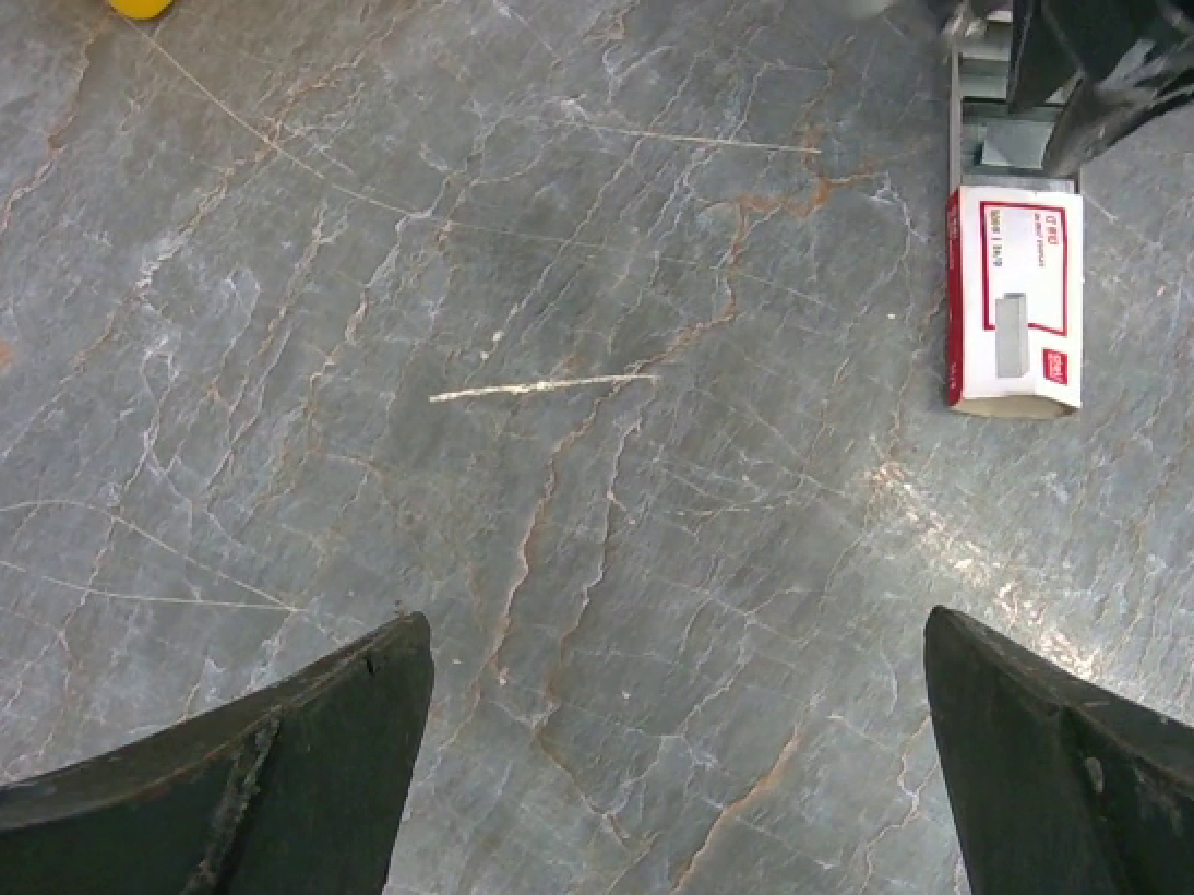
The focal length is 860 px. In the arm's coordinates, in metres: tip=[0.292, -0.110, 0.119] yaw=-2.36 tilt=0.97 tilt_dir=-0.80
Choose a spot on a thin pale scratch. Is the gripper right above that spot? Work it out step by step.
Thin pale scratch: at (599, 380)
Where the gripper would land: (676, 627)
Gap right in the picture ≈ -0.024 m
Gap up in the picture ≈ 0.076 m
Picture right, in the arm's axes = (cos(yaw), sin(yaw)) = (cos(-2.36), sin(-2.36)) = (-0.710, -0.704)
Picture up, in the arm's axes = (-sin(yaw), cos(yaw)) = (0.704, -0.710)
Move = gap right · picture right + gap up · picture up = -0.024 · (-0.710, -0.704) + 0.076 · (0.704, -0.710) = (0.071, -0.037) m
Goal = tip + move = (0.292, -0.110) + (0.071, -0.037) = (0.363, -0.147) m
Distance to move = √(0.071² + (-0.037)²) = 0.080 m
Lined up (within 0.02 m)? 0.080 ≥ 0.02, so no
